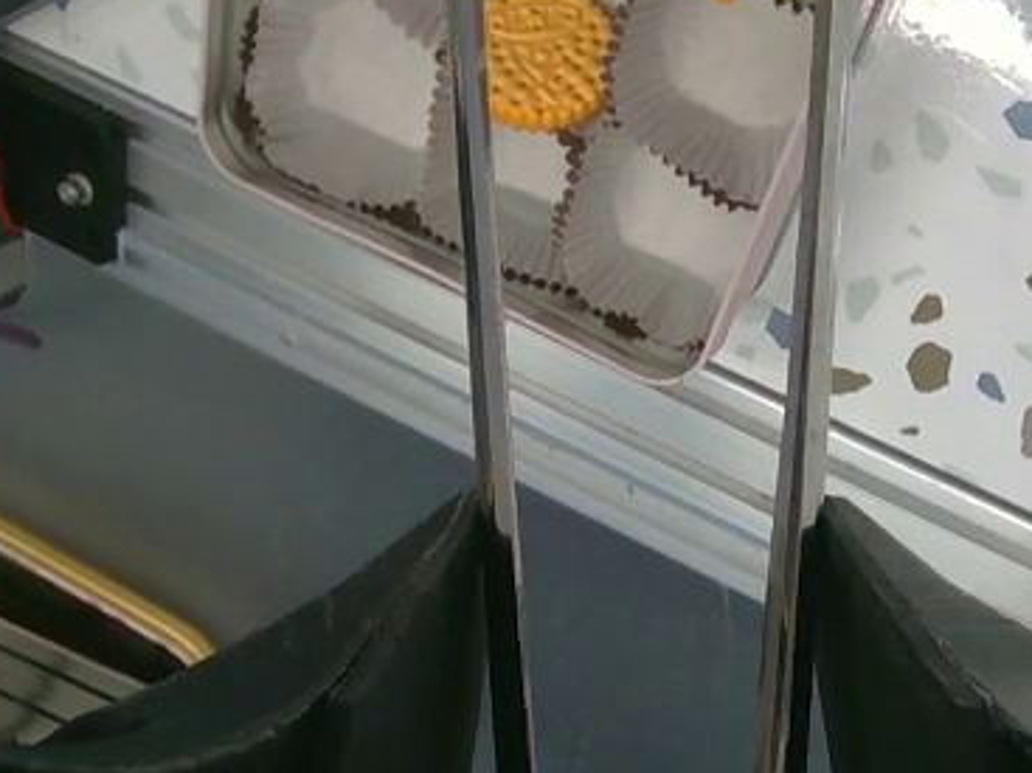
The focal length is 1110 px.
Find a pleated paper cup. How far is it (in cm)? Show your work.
Pixel: (336, 82)
Edge pixels: (246, 79), (429, 105)
Apparent span = √((429 − 246)² + (105 − 79)²) = 185 px
Actual span ≈ 6.0 cm
Distance = focal length × actual span ÷ apparent span = 1110 × 6.0 ÷ 185 = 36.0 cm
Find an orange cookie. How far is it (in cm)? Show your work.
Pixel: (546, 32)
Edge pixels: (490, 56), (605, 56)
Apparent span = 605 − 490 = 115 px
Actual span ≈ 3.4 cm
Distance = focal length × actual span ÷ apparent span = 1110 × 3.4 ÷ 115 = 32.8 cm
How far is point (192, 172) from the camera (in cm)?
44.0
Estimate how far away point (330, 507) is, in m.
0.504
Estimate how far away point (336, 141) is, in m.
0.383
